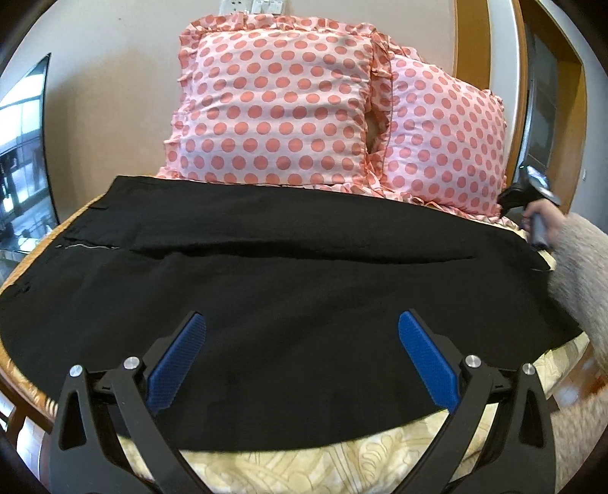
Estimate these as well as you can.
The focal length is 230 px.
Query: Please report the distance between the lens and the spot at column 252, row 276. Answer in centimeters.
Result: It's about 22.4 cm away.
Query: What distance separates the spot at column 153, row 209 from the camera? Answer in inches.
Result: The camera is 12.0 in from the spot at column 153, row 209.
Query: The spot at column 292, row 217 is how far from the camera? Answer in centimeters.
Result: About 29.4 cm from the camera.
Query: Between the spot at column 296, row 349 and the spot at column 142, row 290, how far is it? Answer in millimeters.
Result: roughly 151 mm
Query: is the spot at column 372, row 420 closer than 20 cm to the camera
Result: yes
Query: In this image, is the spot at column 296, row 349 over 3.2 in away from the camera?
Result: yes
